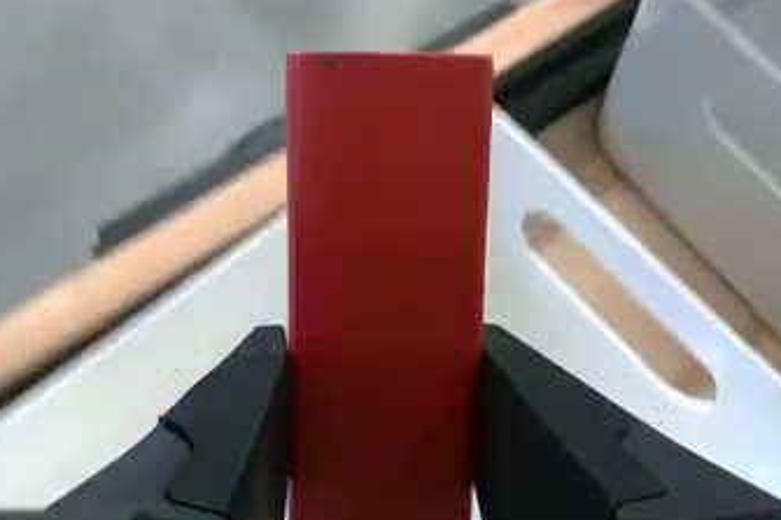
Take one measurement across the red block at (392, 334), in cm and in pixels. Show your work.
True span ≈ 2.7 cm
Edge pixels: (290, 334), (479, 334)
Span in the image = 479 − 290 = 189 px
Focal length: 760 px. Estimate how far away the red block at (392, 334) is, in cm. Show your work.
Depth = focal length × true span / span in the image = 760 × 2.7 / 189 = 10.9 cm
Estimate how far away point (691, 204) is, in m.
0.230
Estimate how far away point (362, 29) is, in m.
1.351
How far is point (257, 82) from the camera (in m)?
1.312
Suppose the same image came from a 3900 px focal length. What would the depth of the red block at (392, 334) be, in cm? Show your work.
Depth = focal length × true span / span in the image = 3900 × 2.7 / 189 = 55.7 cm
